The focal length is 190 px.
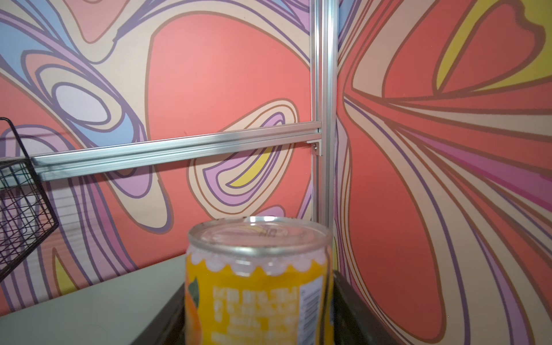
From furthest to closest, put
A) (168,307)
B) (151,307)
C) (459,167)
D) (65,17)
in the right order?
1. (65,17)
2. (459,167)
3. (151,307)
4. (168,307)

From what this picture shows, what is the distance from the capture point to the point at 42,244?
29.4cm

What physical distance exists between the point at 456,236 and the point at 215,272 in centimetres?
25.8

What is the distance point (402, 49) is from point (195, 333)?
30.2cm

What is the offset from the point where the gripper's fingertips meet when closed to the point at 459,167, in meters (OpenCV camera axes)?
(0.192, -0.054, 0.094)

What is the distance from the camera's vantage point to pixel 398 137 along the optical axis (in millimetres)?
243

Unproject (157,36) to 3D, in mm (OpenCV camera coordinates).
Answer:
(-155, -184, 280)

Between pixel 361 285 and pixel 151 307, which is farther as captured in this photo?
pixel 361 285

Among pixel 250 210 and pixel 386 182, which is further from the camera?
pixel 250 210

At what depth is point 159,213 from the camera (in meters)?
0.336

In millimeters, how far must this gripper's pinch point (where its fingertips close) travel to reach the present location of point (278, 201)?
307

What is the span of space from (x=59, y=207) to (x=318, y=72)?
1.510 feet

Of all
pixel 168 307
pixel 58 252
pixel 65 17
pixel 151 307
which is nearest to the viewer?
pixel 168 307

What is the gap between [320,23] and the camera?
1.046 feet

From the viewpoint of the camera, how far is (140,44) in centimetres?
27.6

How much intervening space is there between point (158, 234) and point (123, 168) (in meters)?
0.131

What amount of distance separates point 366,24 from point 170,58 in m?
0.284

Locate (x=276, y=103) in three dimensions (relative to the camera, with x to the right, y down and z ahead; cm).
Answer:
(2.1, -11.7, 35.2)

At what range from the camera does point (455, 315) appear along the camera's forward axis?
0.700ft

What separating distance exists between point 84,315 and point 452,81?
0.372 m

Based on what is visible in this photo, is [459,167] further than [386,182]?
No

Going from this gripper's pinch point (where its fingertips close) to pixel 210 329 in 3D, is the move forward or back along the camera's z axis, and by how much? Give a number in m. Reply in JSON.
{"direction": "back", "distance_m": 0.034}

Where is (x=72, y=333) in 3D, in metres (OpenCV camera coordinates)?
(-0.140, 0.110, 0.140)

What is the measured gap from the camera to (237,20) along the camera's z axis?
304mm

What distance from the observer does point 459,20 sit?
172mm

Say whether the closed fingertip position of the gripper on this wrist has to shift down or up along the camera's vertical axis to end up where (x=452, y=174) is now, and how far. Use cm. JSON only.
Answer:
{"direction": "up", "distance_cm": 4.8}

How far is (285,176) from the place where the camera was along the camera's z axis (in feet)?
1.282
